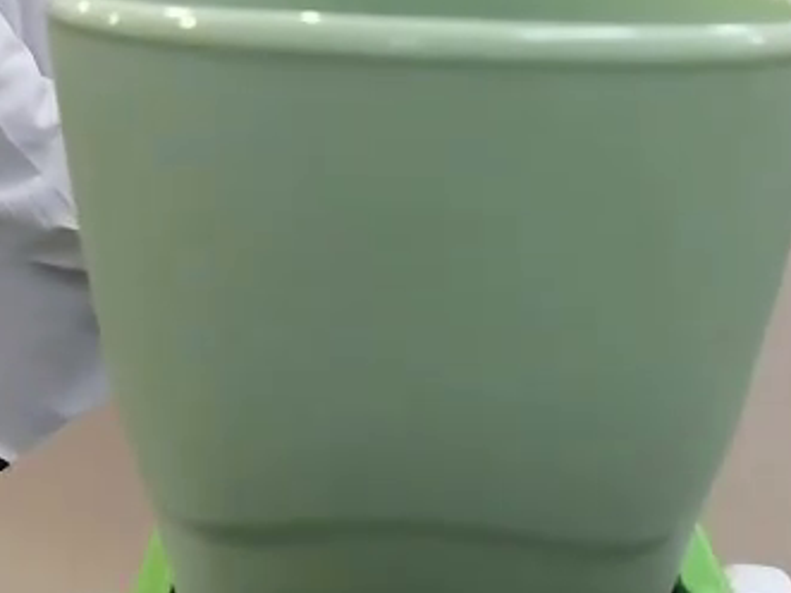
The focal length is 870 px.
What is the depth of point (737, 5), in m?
0.086
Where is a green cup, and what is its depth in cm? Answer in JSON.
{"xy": [440, 216], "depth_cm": 5.6}
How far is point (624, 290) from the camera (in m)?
0.061
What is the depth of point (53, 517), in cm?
22.5
